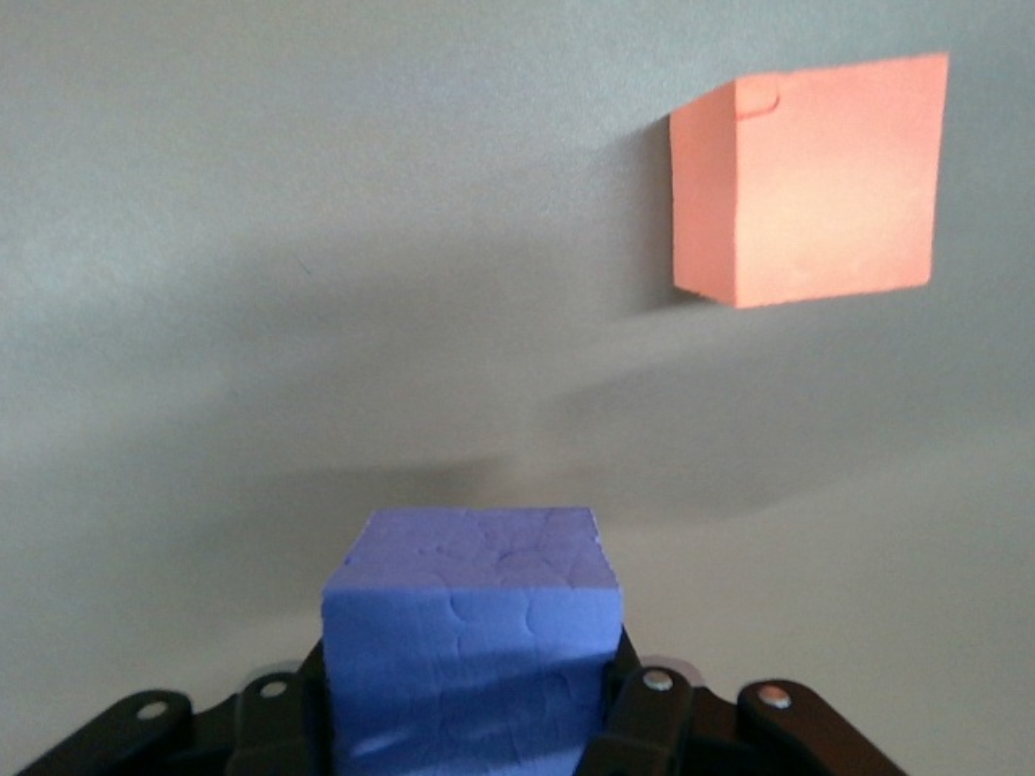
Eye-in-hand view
Input: Can you tell me whether the purple-blue block at pixel (x=469, y=623) or the orange block at pixel (x=809, y=180) is closer to the camera?
[a] the orange block [b] the purple-blue block
Output: [b] the purple-blue block
Input: width of the orange block at pixel (x=809, y=180)?
[a] 22.2 centimetres [b] 13.3 centimetres [c] 7.9 centimetres
Output: [c] 7.9 centimetres
